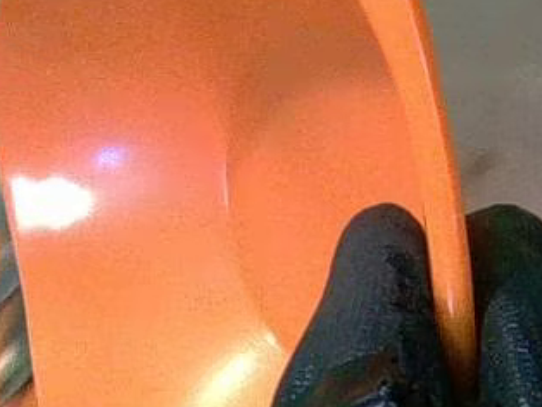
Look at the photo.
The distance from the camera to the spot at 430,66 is 65 millimetres.
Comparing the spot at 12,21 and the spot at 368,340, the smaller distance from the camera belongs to the spot at 368,340.
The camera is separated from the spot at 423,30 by 66 millimetres.
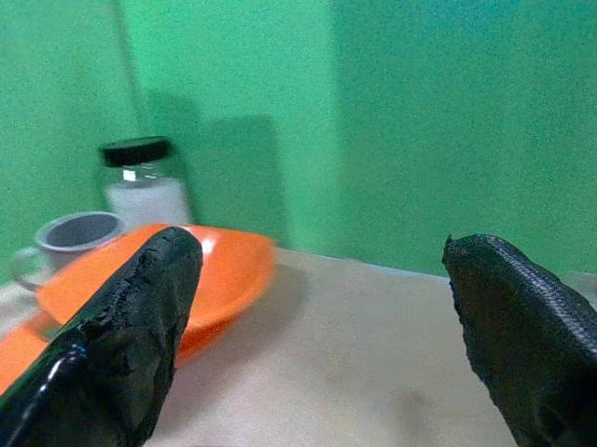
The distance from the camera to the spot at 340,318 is 333 millimetres.
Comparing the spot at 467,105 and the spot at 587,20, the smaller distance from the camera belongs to the spot at 587,20.
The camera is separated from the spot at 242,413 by 251 millimetres.
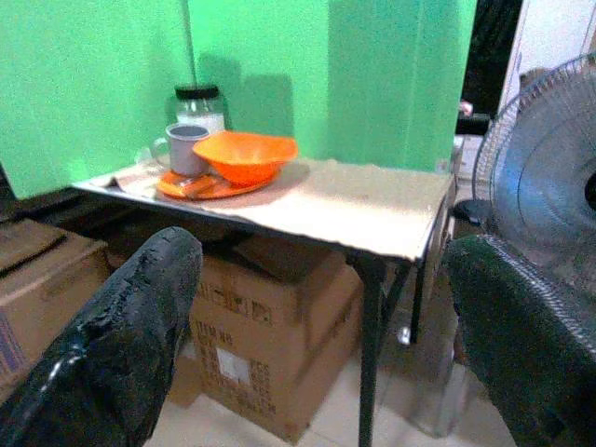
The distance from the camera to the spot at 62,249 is 846 millimetres.
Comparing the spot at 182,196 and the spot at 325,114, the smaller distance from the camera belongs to the spot at 182,196.
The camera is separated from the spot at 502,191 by 713 millimetres.
